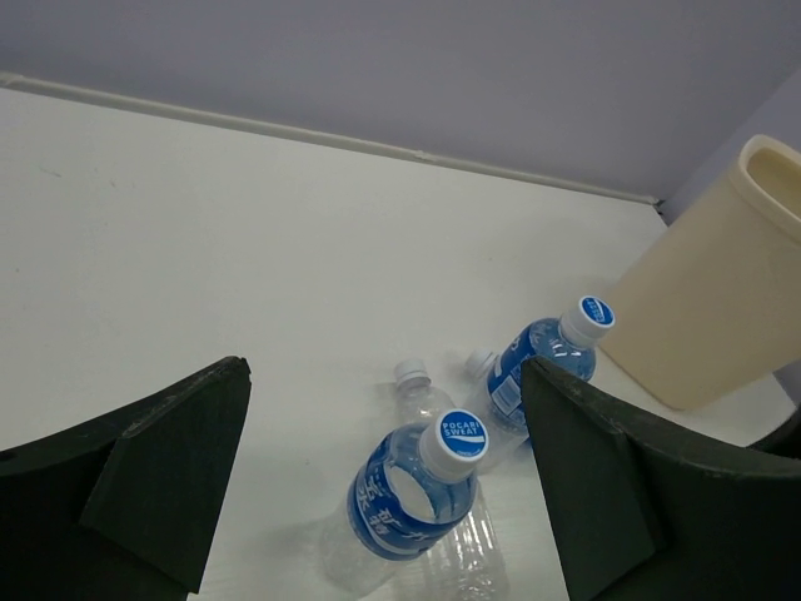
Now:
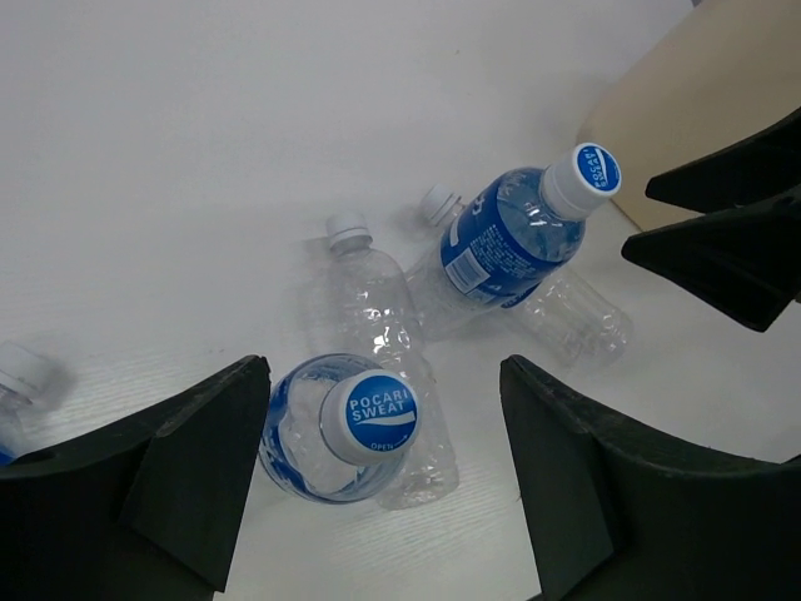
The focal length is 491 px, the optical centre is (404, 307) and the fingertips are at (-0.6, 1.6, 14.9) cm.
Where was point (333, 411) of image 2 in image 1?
[431, 430]
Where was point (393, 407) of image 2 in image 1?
[470, 431]
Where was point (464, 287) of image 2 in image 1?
[507, 409]
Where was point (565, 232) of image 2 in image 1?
[581, 359]
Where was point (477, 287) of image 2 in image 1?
[517, 407]
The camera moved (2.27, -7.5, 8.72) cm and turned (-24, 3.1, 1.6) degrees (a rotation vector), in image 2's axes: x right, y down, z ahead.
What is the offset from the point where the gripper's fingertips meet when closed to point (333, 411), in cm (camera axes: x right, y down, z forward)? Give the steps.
Match in image 1: (431, 430)
Lens distortion: small
Without the rotation = (431, 430) rotated by (24, -3.1, -1.6) degrees = (404, 221)
Disparity in y = 221 − 411 = -190 px
Pixels from centre = 221 − 307 = -86 px
Depth = (focal length × move down − pixels from centre × move ahead) / disparity = (491 × (-7.5) − (-86) × 8.72) / (-190) = (-3682.5 − (-749.92)) / (-190) = -2932.58 / (-190) = 15.4 cm
Right of the camera = (x − centre x) × depth / focal length = (333 − 404) × 15.4 / 491 = -2.2 cm
Down from the camera = (y − centre y) × depth / focal length = (411 − 307) × 15.4 / 491 = 3.3 cm
Offset = (right, down, depth) − fingertips = (-2.2, 3.3, 15.4) − (-0.6, 1.6, 14.9) = (-1.6, 1.7, 0.5) cm
Between the fingers? maybe
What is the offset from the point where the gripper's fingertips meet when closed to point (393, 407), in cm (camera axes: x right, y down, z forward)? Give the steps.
Match in image 1: (470, 431)
Lens distortion: small
Without the rotation = (470, 431) rotated by (24, -3.1, -1.6) degrees = (442, 220)
Disparity in y = 220 − 407 = -187 px
Pixels from centre = 220 − 307 = -87 px
Depth = (focal length × move down − pixels from centre × move ahead) / disparity = (491 × (-7.5) − (-87) × 8.72) / (-187) = (-3682.5 − (-758.64)) / (-187) = -2923.86 / (-187) = 15.6 cm
Right of the camera = (x − centre x) × depth / focal length = (393 − 404) × 15.6 / 491 = -0.3 cm
Down from the camera = (y − centre y) × depth / focal length = (407 − 307) × 15.6 / 491 = 3.2 cm
Offset = (right, down, depth) − fingertips = (-0.3, 3.2, 15.6) − (-0.6, 1.6, 14.9) = (0.3, 1.6, 0.7) cm
Between the fingers? maybe
